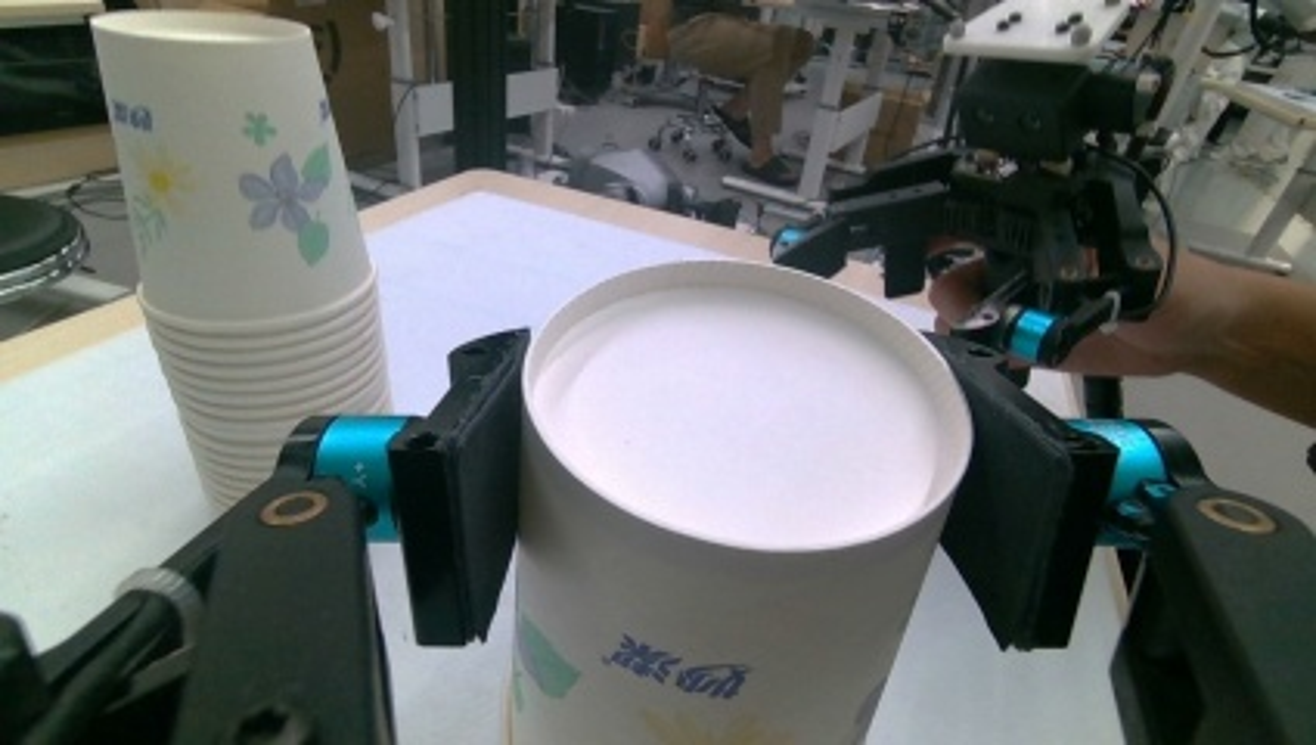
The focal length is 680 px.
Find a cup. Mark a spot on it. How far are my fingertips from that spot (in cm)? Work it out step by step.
Where the fingertips would meet: pixel (715, 417), depth: about 11.4 cm
Cup: pixel (752, 433), depth: about 8.4 cm
Forward = object depth - fingertip depth = 8.4 - 11.4 = -3.0 cm
Right of the fingertips: about 0.2 cm
Down from the fingertips: about 0.0 cm
Distance = sqrt(forward^2 + right^2 + down^2) = sqrt((-3.0)^2 + 0.2^2 + 0.0^2) = 3.0 cm
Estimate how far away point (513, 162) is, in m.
2.59
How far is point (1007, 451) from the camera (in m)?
0.08
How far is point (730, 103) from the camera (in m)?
3.17
